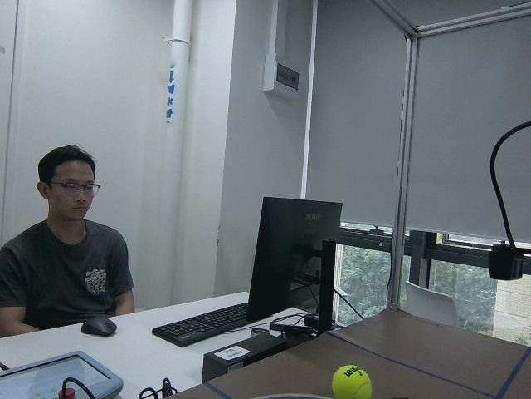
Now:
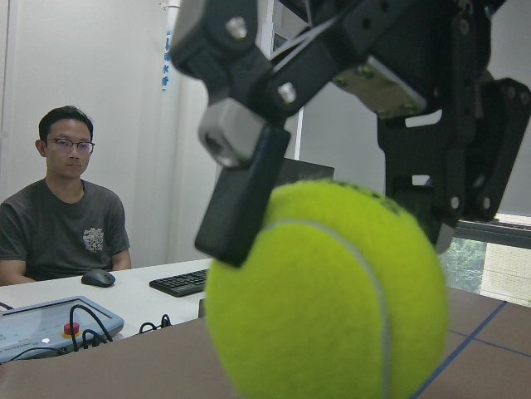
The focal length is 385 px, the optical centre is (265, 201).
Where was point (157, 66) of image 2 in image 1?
[161, 99]
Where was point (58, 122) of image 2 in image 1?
[63, 164]
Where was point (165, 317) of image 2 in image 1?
[166, 381]
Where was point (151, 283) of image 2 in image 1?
[154, 331]
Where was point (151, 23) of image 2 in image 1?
[155, 58]
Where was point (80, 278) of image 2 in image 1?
[80, 326]
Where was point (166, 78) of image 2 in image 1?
[170, 110]
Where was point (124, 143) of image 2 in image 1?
[129, 176]
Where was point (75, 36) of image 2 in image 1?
[79, 73]
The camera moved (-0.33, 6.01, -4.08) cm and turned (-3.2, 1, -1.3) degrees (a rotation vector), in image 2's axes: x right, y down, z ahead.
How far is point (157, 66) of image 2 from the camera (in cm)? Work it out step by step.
Same point in image 1: (161, 99)
Lens distortion: small
Without the rotation = (161, 99) rotated by (3.2, -1, 1.3) degrees = (155, 73)
Parallax in y = 73 - 66 = 7 px, too small to triangulate
Estimated depth ≈ 267.2 cm
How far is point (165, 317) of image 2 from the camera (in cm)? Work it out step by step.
Same point in image 1: (166, 381)
Lens distortion: small
Without the rotation = (166, 381) rotated by (3.2, -1, 1.3) degrees = (158, 354)
Parallax in y = 354 - 317 = 37 px
Pixels from centre = 354 - 201 = 153 px
Depth = (focal length × move down - pixels from centre × move ahead) / parallax = (385 × 6.01 - 153 × (-4.08)) / 37 = (2313.85 - (-624.24)) / 37 = 2938.09 / 37 = 79.4 cm
